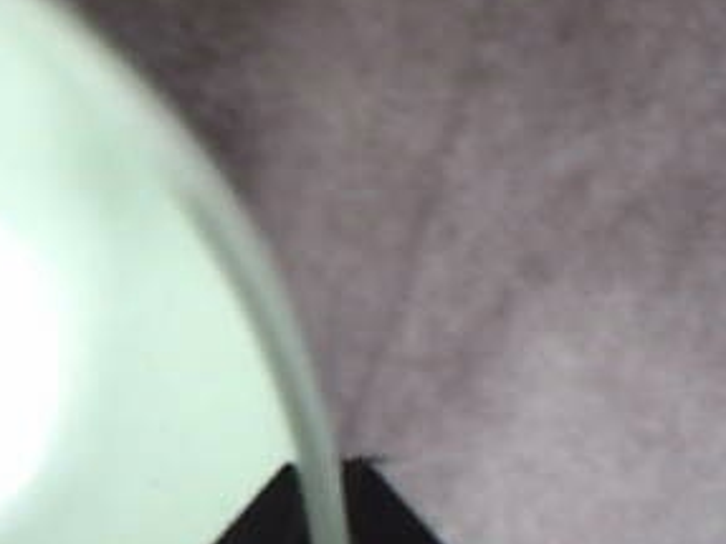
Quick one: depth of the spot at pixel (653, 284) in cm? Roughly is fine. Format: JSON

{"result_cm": 15}

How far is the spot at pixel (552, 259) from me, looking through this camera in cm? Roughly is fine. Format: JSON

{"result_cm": 15}

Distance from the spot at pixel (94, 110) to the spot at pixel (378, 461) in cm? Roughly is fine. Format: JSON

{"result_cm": 6}

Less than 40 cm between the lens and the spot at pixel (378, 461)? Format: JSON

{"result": true}

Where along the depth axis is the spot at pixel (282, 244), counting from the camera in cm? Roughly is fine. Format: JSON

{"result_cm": 15}

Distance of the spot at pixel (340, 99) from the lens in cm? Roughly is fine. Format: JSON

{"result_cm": 15}

